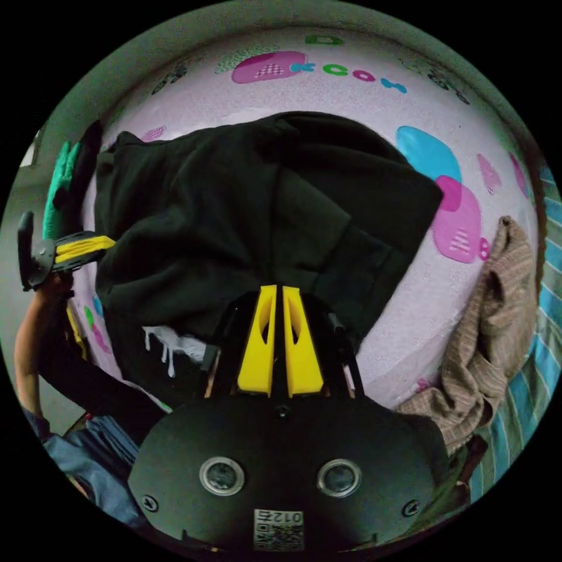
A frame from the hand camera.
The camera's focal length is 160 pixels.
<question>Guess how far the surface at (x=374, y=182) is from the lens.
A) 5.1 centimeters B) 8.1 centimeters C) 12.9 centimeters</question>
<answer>C)</answer>
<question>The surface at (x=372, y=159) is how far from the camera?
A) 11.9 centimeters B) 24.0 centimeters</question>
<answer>A)</answer>
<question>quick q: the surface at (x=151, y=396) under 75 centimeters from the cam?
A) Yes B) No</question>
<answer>A)</answer>
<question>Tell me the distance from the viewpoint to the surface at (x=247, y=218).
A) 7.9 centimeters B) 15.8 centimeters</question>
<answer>B)</answer>
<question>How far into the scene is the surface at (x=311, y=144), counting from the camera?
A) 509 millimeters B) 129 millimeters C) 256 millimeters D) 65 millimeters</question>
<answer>B)</answer>
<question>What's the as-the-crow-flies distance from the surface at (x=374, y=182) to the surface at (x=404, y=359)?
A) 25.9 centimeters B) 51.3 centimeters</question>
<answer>A)</answer>
